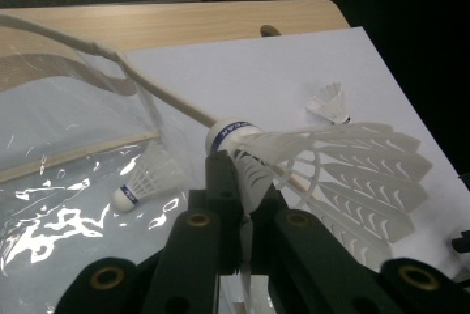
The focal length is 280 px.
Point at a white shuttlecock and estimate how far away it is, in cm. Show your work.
Location: (325, 105)
Edges: (309, 111), (343, 102)
Size in the image = √((343 − 309)² + (111 − 102)²) = 35 px
True size ≈ 5.4 cm
Distance = focal length × true size / size in the image = 280 × 5.4 / 35 = 43.2 cm
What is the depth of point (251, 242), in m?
0.077
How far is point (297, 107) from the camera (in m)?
0.471
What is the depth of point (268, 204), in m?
0.081
